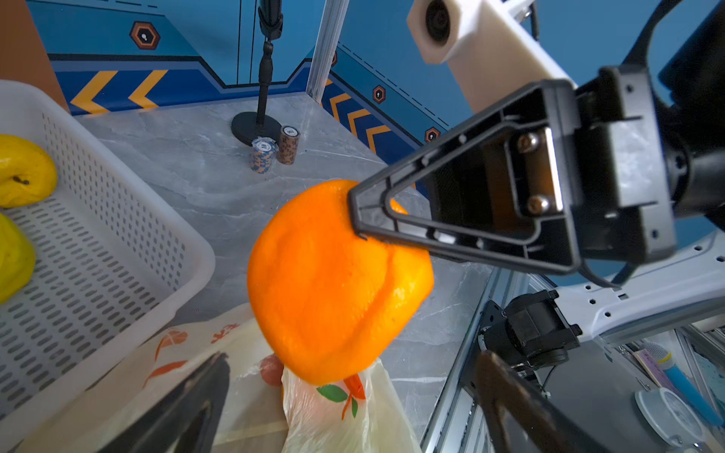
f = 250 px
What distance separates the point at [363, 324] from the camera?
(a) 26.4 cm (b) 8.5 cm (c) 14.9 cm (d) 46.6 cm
(b)
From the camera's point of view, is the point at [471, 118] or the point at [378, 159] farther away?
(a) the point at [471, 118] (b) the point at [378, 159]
(b)
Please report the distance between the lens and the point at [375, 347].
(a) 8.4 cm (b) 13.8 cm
(a)
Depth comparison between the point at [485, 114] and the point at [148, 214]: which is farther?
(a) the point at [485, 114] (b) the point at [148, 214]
(b)
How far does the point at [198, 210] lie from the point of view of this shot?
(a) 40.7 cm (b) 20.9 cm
(a)
